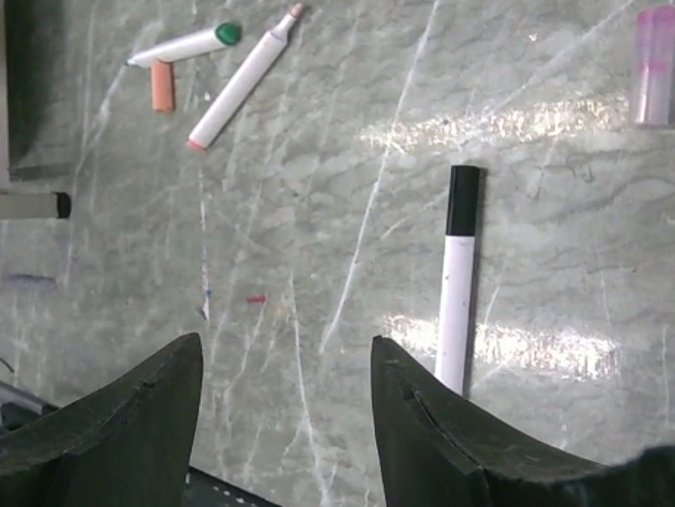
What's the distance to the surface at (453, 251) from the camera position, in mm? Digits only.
255

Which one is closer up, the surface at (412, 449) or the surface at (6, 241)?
surface at (412, 449)

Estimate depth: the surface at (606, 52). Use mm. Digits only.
223

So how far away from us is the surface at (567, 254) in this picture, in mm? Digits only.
237

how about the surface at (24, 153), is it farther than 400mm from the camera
yes

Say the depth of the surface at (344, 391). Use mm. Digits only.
312

